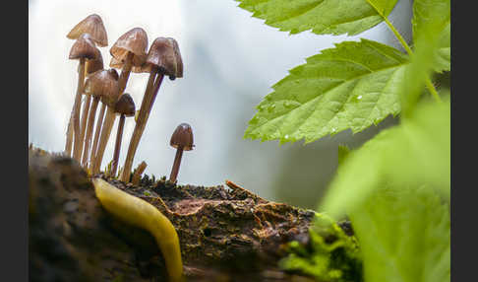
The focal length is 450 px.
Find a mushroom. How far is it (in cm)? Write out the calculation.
Position in the image: (129, 58)
Edges: (93, 173), (137, 28)
Size in pixels = √((137 - 93)² + (173 - 28)²) = 152 px
Physical size ≈ 6.8 cm
Distance from the camera = focal length · physical size / size in pixels = 450 · 6.8 / 152 = 20.1 cm
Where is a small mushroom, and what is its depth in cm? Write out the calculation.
Position in the image: (157, 71)
Edges: (122, 180), (170, 38)
Size in pixels = √((170 - 122)² + (180 - 38)²) = 150 px
Physical size ≈ 6.6 cm
Distance from the camera = focal length · physical size / size in pixels = 450 · 6.6 / 150 = 19.8 cm
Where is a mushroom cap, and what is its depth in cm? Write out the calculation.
Position in the image: (164, 57)
Edges: (152, 42), (179, 76)
Size in pixels = √((179 - 152)² + (76 - 42)²) = 43 px
Physical size ≈ 1.9 cm
Distance from the camera = focal length · physical size / size in pixels = 450 · 1.9 / 43 = 19.9 cm
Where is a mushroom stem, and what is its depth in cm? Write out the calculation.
Position in the image: (139, 128)
Edges: (124, 181), (154, 70)
Size in pixels = √((154 - 124)² + (181 - 70)²) = 115 px
Physical size ≈ 4.9 cm
Distance from the camera = focal length · physical size / size in pixels = 450 · 4.9 / 115 = 19.2 cm
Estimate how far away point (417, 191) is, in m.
0.112
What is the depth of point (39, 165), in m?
0.123
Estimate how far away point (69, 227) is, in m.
0.122
